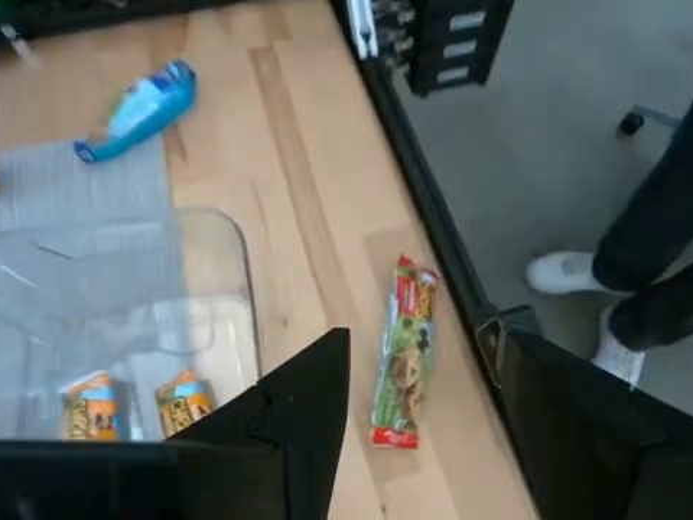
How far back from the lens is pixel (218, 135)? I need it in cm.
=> 42.7 centimetres
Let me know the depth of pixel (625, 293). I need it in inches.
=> 47.8 inches
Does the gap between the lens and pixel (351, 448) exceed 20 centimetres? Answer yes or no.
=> yes
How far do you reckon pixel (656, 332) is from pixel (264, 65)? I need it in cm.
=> 105.0 centimetres
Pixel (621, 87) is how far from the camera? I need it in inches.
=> 60.5 inches
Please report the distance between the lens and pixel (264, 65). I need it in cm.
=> 46.5 centimetres
